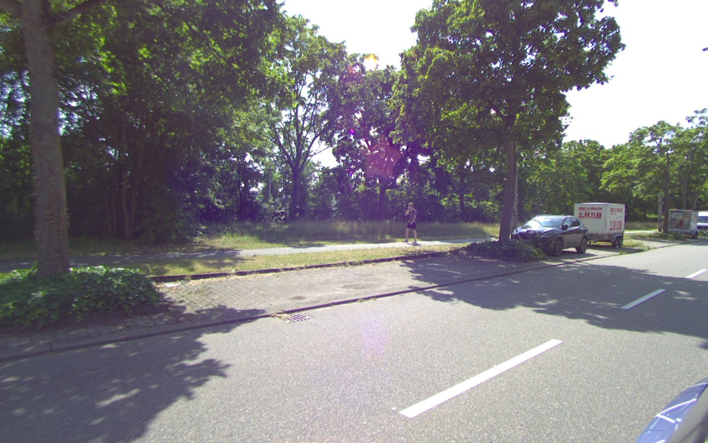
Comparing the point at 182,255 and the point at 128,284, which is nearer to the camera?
the point at 128,284

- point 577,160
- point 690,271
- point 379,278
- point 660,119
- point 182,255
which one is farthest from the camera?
point 577,160

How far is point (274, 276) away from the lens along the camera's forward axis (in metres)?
9.14

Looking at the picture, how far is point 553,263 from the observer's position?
43.7ft

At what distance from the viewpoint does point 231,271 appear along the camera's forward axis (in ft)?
29.7

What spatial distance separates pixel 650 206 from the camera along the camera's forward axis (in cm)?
7292

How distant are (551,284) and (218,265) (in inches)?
308

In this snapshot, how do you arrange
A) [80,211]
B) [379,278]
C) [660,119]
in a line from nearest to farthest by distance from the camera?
[379,278], [80,211], [660,119]

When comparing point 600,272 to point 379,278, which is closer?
point 379,278

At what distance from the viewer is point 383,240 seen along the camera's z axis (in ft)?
61.5

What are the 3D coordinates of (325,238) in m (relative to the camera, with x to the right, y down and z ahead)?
(-1.28, 0.74, 17.82)

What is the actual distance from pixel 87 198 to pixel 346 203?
22702 millimetres

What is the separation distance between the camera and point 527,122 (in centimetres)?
1846

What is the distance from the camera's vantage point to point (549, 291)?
340 inches

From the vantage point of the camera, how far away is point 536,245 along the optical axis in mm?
15281

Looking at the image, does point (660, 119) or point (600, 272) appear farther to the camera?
point (660, 119)

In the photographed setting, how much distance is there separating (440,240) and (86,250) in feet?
48.4

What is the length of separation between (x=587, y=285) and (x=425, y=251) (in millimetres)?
5584

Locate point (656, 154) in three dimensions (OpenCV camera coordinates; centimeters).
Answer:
(2394, -508, 3204)

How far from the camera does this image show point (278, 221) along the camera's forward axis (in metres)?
28.0

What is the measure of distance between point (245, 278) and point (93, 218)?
791 cm

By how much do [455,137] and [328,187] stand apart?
17.5m

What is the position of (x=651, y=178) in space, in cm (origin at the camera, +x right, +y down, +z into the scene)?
(2462, -343, 3349)
